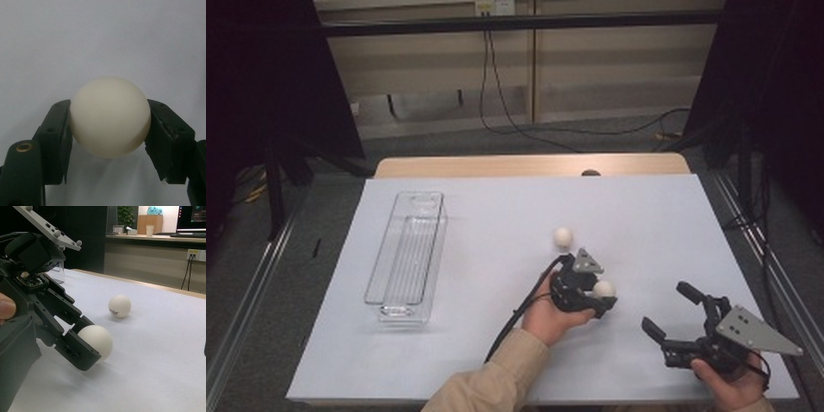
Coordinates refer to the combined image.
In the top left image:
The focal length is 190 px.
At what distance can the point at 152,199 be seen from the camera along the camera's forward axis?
113mm

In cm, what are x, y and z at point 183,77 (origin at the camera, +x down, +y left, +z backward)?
(-2.3, -7.3, -17.7)

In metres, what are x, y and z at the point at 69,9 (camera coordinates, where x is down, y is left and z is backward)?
(-0.099, 0.036, -0.197)

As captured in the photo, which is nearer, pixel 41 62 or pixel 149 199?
pixel 149 199

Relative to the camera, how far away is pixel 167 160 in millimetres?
69

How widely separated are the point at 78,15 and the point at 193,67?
127 millimetres

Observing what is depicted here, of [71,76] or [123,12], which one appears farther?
[123,12]

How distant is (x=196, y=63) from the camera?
0.192m

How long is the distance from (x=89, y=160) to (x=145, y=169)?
0.120ft

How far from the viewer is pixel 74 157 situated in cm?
11.5

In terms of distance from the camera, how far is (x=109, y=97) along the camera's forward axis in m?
0.071

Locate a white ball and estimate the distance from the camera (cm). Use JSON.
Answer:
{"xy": [109, 116], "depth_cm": 6.9}

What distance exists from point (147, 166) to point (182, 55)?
0.125 meters

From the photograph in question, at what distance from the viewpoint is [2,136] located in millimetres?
112

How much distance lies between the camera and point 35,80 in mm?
140

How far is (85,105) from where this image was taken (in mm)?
74

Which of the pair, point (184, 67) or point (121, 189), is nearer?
point (121, 189)

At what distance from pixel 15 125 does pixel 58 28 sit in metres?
0.106
